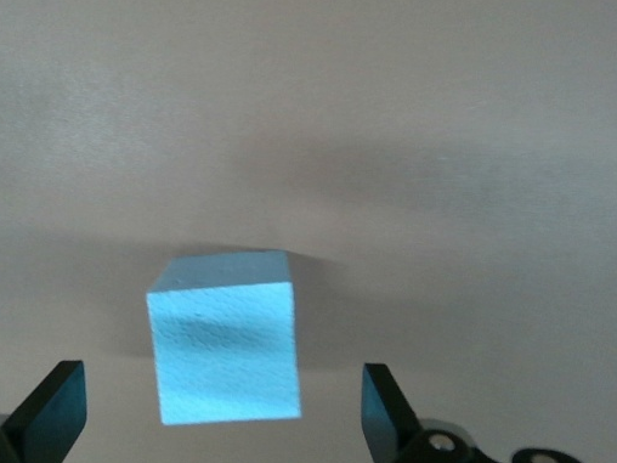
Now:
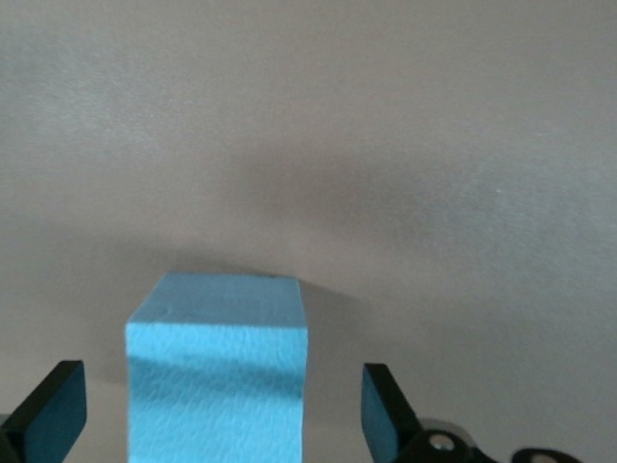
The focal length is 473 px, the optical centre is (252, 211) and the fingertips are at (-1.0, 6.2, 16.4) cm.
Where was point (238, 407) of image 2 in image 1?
[243, 351]
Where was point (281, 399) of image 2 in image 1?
[276, 340]
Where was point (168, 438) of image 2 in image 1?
[189, 382]
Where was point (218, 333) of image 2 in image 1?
[220, 293]
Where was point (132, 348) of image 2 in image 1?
[154, 312]
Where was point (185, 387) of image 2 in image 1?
[198, 338]
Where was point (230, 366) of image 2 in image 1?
[232, 318]
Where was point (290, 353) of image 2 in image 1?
[280, 303]
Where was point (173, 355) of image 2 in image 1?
[186, 314]
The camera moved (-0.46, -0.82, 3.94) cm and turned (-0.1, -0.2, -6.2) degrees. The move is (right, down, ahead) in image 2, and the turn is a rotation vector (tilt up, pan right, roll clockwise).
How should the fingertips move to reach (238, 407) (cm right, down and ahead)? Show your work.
In image 1: (243, 351)
Lens distortion: small
With the camera's turn undone = (243, 351) rotated by (0.1, 0.2, 6.2) degrees = (230, 348)
Shift in y = 348 - 407 = -59 px
Pixels from centre = 348 - 211 = 137 px
Depth = (focal length * move down - pixels from centre * move ahead) / shift = (473 * (-0.82) - 137 * 3.94) / (-59) = (-387.86 - 539.78) / (-59) = -927.64 / (-59) = 15.7 cm
Right of the camera = (x - centre x) * depth / focal length = (238 - 252) * 15.7 / 473 = -0.5 cm
Down from the camera = (y - centre y) * depth / focal length = (407 - 211) * 15.7 / 473 = 6.5 cm
From the fingertips = (right, down, depth) - fingertips = (-0.5, 6.5, 15.7) - (-1.0, 6.2, 16.4) = (0.5, 0.3, -0.7) cm
Between the fingers? yes
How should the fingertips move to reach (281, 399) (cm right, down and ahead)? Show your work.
In image 1: (276, 340)
Lens distortion: small
With the camera's turn undone = (276, 340) rotated by (0.1, 0.2, 6.2) degrees = (264, 341)
Shift in y = 341 - 399 = -58 px
Pixels from centre = 341 - 211 = 130 px
Depth = (focal length * move down - pixels from centre * move ahead) / shift = (473 * (-0.82) - 130 * 3.94) / (-58) = (-387.86 - 512.2) / (-58) = -900.06 / (-58) = 15.5 cm
Right of the camera = (x - centre x) * depth / focal length = (281 - 252) * 15.5 / 473 = 1.0 cm
Down from the camera = (y - centre y) * depth / focal length = (399 - 211) * 15.5 / 473 = 6.2 cm
From the fingertips = (right, down, depth) - fingertips = (1.0, 6.2, 15.5) - (-1.0, 6.2, 16.4) = (2.0, 0.0, -0.9) cm
Between the fingers? yes
